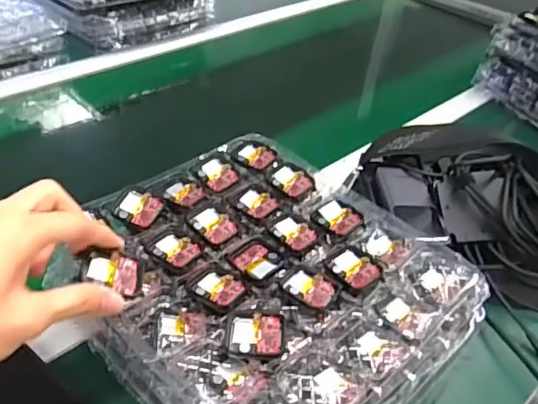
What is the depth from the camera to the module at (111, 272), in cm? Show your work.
Opposite edges: (83, 265), (140, 290)
True size across the line of sight ≈ 4.4 cm
Size in pixels = √((140 - 83)² + (290 - 265)²) = 62 px
Focal length ≈ 540 px
Depth = focal length · true size / size in pixels = 540 · 4.4 / 62 = 38.3 cm
